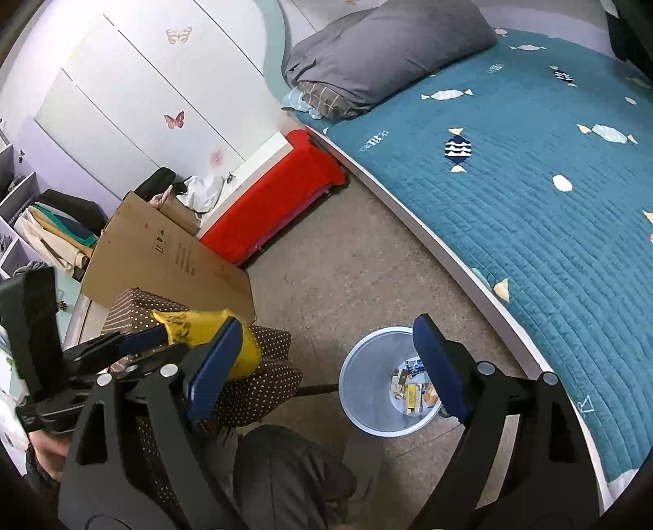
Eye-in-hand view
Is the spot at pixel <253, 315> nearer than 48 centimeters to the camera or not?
No.
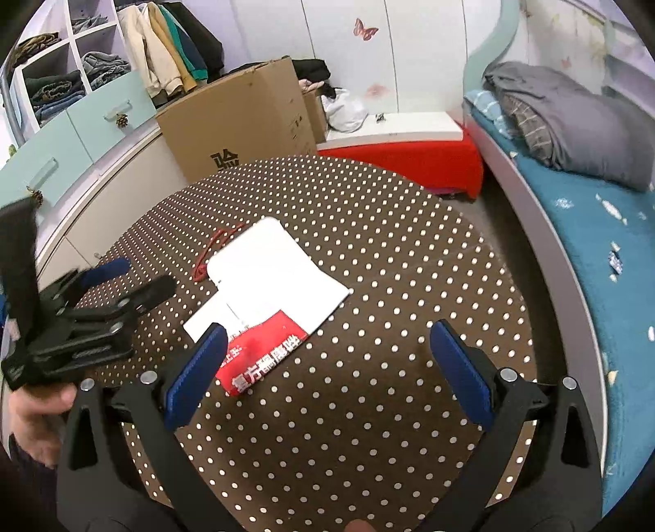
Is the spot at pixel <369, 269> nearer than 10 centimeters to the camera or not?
No.
